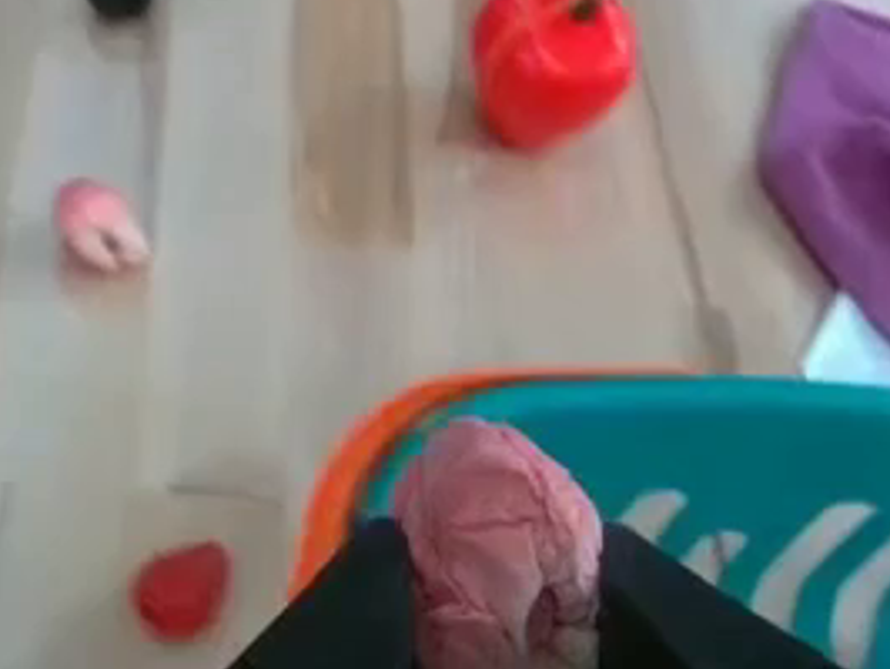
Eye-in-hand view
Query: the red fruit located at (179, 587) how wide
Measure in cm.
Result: 2.4 centimeters
